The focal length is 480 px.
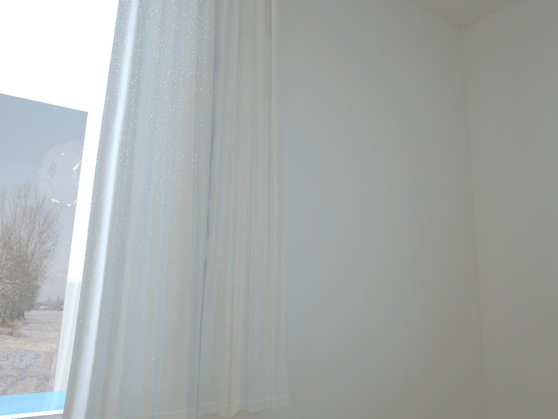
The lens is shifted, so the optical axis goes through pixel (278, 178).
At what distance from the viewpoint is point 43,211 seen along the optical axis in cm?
163

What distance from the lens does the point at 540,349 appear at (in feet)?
7.82

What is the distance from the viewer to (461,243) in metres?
2.69

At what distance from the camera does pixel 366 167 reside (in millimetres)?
2382

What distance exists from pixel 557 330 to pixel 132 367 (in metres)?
1.99

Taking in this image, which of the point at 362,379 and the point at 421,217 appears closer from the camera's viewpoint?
the point at 362,379

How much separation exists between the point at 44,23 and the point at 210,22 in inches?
23.7

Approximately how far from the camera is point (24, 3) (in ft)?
5.61

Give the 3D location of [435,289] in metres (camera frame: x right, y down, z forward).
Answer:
(0.81, 0.57, 2.50)

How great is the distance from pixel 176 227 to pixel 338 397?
104 cm

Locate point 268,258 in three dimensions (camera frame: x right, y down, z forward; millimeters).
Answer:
(-42, 315, 1904)

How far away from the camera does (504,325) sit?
256cm

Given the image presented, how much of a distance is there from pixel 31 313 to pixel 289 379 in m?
0.99

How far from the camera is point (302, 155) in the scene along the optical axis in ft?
7.12

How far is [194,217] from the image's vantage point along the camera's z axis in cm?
171

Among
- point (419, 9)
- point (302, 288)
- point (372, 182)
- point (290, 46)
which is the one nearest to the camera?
point (302, 288)

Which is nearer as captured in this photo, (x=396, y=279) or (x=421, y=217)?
(x=396, y=279)

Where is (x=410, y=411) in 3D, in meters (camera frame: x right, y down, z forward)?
(0.62, 1.09, 2.26)

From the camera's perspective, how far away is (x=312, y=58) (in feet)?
7.58

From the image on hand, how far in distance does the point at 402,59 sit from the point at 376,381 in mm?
1680

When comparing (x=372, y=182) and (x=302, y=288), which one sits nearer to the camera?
(x=302, y=288)

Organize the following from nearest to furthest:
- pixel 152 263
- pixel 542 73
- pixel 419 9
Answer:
1. pixel 152 263
2. pixel 542 73
3. pixel 419 9

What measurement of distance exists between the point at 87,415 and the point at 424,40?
2513mm
